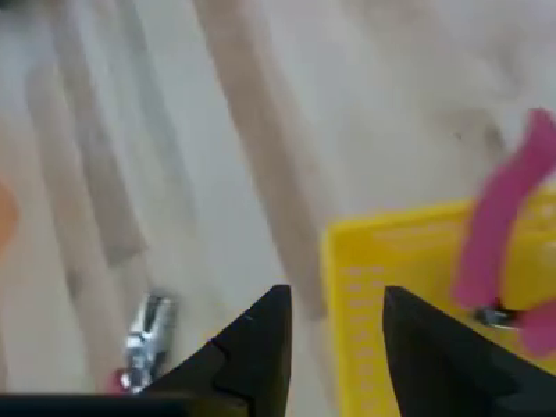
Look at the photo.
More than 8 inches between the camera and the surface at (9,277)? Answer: yes
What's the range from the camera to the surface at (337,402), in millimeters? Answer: 236
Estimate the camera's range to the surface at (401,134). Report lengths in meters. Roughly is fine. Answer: 0.24
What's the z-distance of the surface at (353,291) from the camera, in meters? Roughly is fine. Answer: 0.20
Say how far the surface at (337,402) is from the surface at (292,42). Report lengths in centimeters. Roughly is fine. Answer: 21
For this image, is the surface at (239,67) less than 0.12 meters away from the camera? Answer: no
